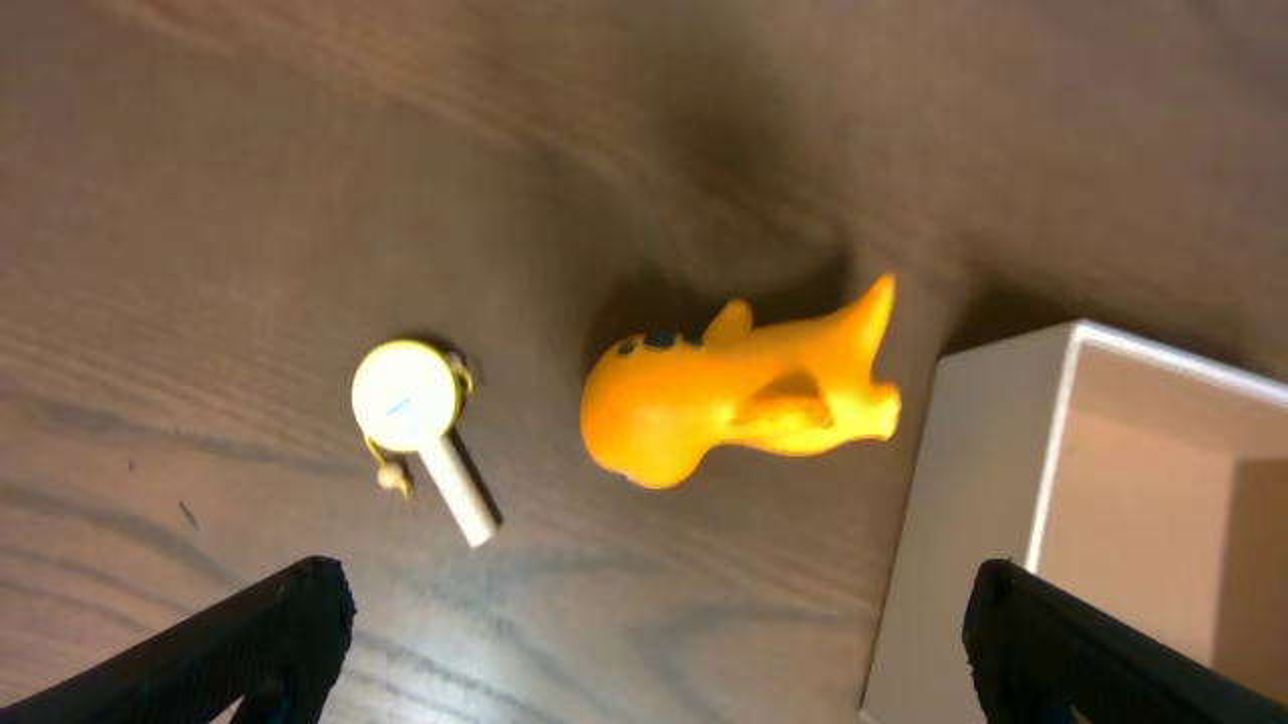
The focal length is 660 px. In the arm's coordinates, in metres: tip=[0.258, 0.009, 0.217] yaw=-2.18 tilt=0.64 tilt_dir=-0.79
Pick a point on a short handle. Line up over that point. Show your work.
Short handle: pixel (445, 465)
Where the gripper would land: (584, 509)
Gap right in the image: about -0.065 m
Gap up in the image: about 0.020 m
Image right, in the arm's axes = (cos(yaw), sin(yaw)) = (cos(-2.18), sin(-2.18)) = (-0.572, -0.820)
Image up, in the arm's axes = (-sin(yaw), cos(yaw)) = (0.820, -0.572)
Move = gap right * image right + gap up * image up = -0.065 * (-0.572, -0.820) + 0.020 * (0.820, -0.572) = (0.054, 0.042) m
New position = tip + move = (0.258, 0.009) + (0.054, 0.042) = (0.312, 0.051) m
Length of the move = sqrt(0.054^2 + 0.042^2) = 0.068 m
Lined up to begin with (within 0.02 m)? 0.068 >= 0.02, so no
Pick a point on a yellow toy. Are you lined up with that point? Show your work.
Yellow toy: pixel (767, 389)
Where the gripper would land: (584, 509)
Gap right in the image: about 0.072 m
Gap up in the image: about 0.053 m
Image right, in the arm's axes = (cos(yaw), sin(yaw)) = (cos(-2.18), sin(-2.18)) = (-0.572, -0.820)
Image up, in the arm's axes = (-sin(yaw), cos(yaw)) = (0.820, -0.572)
Move = gap right * image right + gap up * image up = 0.072 * (-0.572, -0.820) + 0.053 * (0.820, -0.572) = (0.002, -0.089) m
New position = tip + move = (0.258, 0.009) + (0.002, -0.089) = (0.260, -0.080) m
Length of the move = sqrt(0.002^2 + (-0.089)^2) = 0.089 m
Lined up (within 0.02 m)? 0.089 >= 0.02, so no
